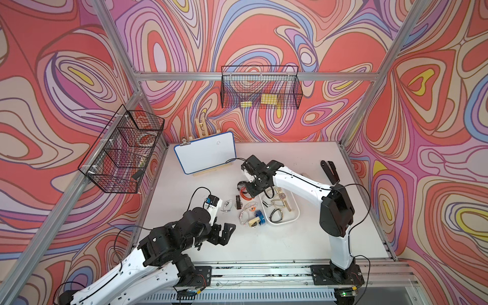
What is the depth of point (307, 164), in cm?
111.9
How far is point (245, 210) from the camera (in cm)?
91.6
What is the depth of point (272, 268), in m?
0.781
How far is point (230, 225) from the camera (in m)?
0.613
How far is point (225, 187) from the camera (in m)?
0.996
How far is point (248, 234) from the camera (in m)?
0.866
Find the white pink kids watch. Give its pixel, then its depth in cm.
(243, 216), 90.5 cm
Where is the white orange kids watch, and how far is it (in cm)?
(253, 208), 91.9 cm
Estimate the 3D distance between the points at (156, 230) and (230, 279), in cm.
42.5
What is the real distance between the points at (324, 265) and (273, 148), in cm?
72.7
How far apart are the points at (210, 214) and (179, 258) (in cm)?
27.3
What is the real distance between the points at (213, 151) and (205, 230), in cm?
43.1
